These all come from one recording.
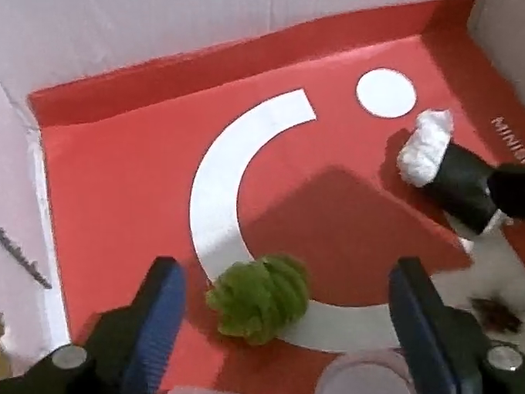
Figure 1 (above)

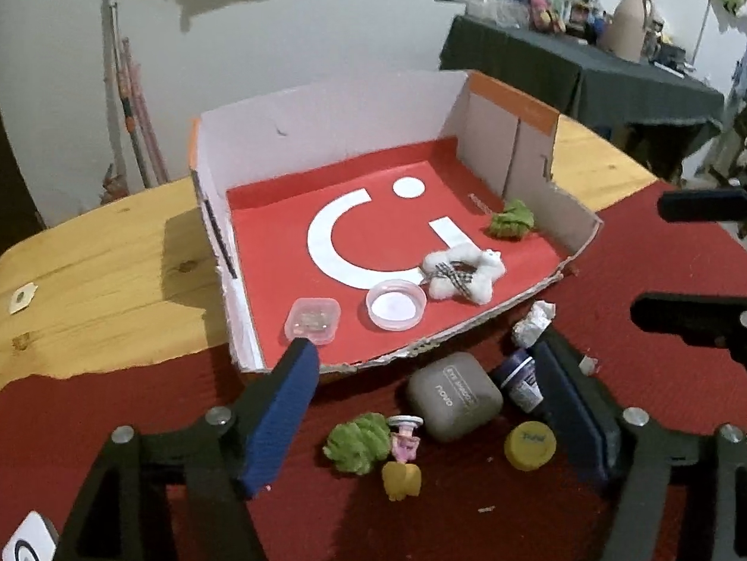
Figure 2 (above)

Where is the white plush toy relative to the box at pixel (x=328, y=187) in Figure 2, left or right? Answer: Right
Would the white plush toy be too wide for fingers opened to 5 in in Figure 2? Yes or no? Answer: No
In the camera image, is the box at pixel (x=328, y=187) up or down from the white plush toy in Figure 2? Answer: Up
